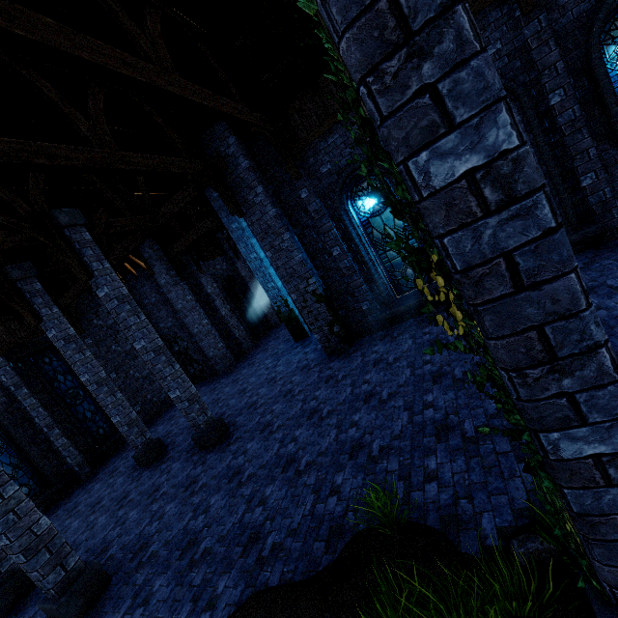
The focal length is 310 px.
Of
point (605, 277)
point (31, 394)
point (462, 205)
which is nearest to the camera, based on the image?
point (462, 205)

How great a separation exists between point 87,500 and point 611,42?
18.4m

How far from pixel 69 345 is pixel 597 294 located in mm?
13247

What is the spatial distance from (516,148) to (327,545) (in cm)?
462

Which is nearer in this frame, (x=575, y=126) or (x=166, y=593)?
(x=166, y=593)

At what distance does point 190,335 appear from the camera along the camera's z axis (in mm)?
16828

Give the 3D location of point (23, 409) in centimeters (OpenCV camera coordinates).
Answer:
(-1084, 383, 1174)

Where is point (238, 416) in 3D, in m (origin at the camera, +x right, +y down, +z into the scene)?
(-2.20, 3.39, 9.72)

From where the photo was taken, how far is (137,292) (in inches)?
668

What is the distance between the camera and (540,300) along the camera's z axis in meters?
1.44

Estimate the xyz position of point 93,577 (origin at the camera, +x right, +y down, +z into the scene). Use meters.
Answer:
(-3.78, 4.72, 5.42)

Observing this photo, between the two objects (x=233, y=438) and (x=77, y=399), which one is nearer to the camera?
(x=233, y=438)

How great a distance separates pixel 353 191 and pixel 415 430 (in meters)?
6.83

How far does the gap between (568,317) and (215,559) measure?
225 inches

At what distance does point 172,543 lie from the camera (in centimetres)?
570

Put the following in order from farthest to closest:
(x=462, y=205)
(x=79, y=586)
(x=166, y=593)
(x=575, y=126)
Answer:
(x=575, y=126), (x=79, y=586), (x=166, y=593), (x=462, y=205)

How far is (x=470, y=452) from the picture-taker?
4098 millimetres

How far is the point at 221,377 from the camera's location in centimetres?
1620

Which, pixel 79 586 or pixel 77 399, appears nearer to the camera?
pixel 79 586

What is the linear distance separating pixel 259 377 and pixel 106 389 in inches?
204

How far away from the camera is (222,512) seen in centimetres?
575

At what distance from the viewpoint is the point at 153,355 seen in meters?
8.24

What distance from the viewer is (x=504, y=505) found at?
3287 mm
